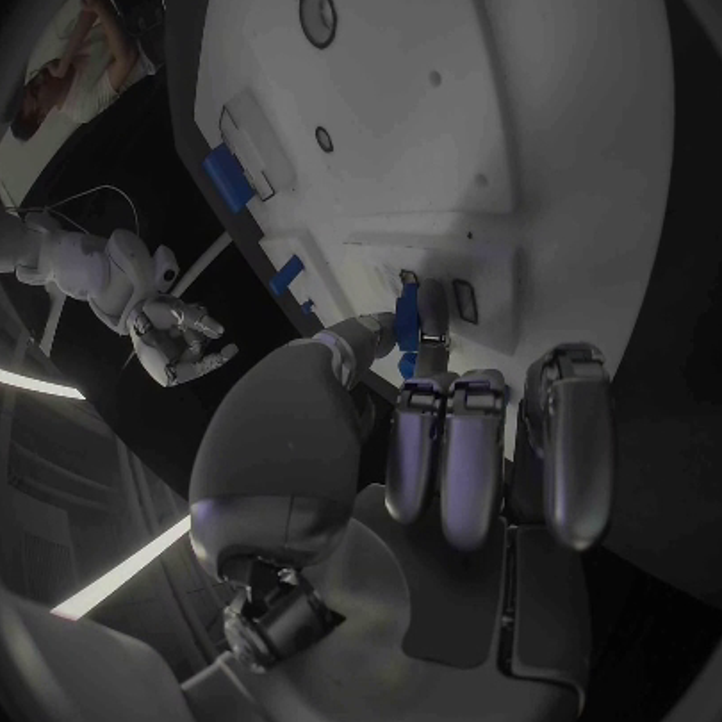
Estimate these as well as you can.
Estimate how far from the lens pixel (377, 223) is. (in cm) ~13.7 cm.
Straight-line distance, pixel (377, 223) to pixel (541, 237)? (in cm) ~9.4 cm.
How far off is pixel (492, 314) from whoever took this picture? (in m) ~0.103 m.
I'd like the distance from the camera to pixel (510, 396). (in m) ~0.148 m.
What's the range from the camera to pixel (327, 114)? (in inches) ~3.6 in.
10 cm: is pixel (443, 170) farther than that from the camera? No.
